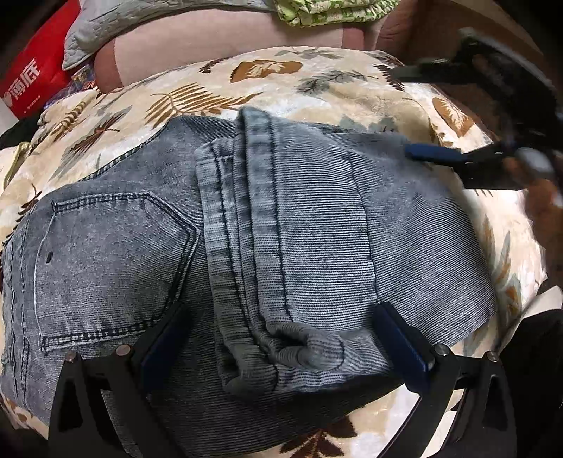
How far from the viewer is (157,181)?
0.144 meters

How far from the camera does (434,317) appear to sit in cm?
9.5

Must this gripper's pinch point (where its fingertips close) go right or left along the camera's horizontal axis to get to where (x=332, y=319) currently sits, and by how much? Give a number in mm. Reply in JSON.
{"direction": "right", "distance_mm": 25}

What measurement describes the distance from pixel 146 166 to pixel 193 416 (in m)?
0.186

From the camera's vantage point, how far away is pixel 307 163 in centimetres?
11.9

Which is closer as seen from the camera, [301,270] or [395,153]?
[301,270]

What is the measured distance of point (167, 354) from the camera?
0.241ft

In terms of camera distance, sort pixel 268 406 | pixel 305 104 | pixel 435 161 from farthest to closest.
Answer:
1. pixel 305 104
2. pixel 435 161
3. pixel 268 406

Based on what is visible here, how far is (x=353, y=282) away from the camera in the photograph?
10.7cm

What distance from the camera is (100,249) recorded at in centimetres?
10.5

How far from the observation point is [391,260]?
0.371ft

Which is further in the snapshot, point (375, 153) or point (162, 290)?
point (375, 153)

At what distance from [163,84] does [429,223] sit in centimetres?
44.6

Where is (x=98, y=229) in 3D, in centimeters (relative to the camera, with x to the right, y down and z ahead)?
(-12.6, -0.9, 11.1)

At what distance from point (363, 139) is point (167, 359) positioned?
0.198m

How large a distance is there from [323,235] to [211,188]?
7.0cm

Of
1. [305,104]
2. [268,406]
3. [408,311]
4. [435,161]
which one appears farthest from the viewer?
[305,104]

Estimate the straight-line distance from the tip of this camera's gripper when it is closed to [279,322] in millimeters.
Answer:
38

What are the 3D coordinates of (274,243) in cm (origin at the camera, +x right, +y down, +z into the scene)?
(-0.3, 0.1, 10.8)

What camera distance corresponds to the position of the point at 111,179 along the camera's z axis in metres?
0.140

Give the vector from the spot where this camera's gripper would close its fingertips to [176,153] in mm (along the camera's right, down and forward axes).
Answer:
(-86, -109, 24)

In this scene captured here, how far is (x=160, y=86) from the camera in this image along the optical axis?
0.882 ft

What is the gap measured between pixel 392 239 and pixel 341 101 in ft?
0.700

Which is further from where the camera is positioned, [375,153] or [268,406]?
[375,153]

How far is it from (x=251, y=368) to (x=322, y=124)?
0.193 metres

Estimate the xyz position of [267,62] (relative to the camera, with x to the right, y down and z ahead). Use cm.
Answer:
(-2.5, -34.6, 31.0)

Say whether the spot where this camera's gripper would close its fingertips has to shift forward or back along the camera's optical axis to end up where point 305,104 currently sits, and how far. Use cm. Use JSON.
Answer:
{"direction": "forward", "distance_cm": 7.0}
